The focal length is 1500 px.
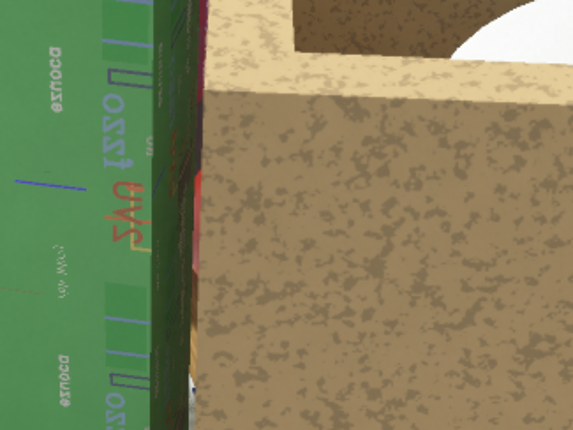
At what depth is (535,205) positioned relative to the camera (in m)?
0.237

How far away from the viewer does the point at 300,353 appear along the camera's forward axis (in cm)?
25.2

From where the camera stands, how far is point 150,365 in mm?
374

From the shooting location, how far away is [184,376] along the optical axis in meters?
0.432

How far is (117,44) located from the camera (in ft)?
1.072

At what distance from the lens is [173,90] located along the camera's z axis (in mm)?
357

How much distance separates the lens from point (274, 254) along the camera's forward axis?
241 millimetres

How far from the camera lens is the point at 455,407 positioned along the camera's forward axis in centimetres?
25.9
